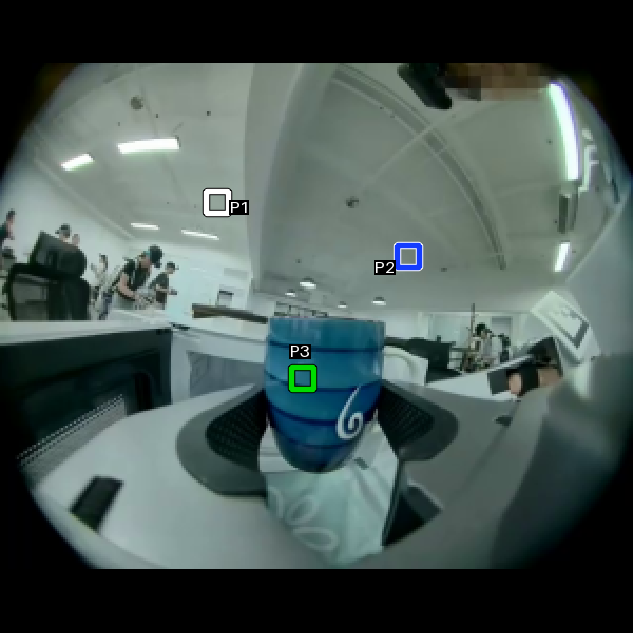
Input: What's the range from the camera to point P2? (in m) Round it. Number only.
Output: 3.6
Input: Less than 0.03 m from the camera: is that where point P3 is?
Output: no
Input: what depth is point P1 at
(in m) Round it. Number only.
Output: 2.7
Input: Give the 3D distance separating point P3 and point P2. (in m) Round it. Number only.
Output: 4.6
